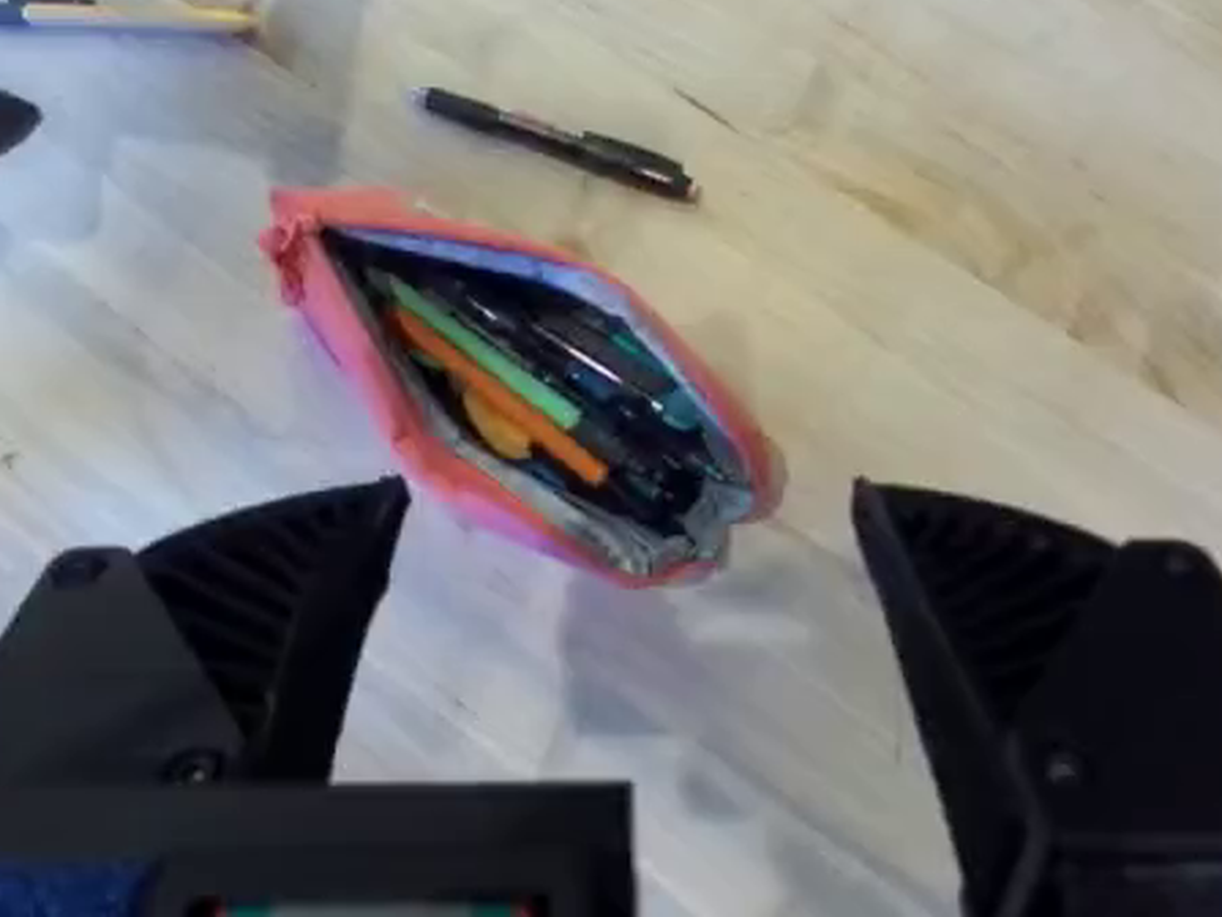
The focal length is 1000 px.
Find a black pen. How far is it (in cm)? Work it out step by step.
Pixel: (612, 156)
Endpoints: (420, 90), (700, 189)
Apparent span = sqrt((700 - 420)^2 + (189 - 90)^2) = 297 px
Actual span: about 13.5 cm
Distance = focal length * actual span / apparent span = 1000 * 13.5 / 297 = 45.5 cm
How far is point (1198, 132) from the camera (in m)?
0.417
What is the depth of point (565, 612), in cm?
42.6
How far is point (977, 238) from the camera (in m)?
0.423
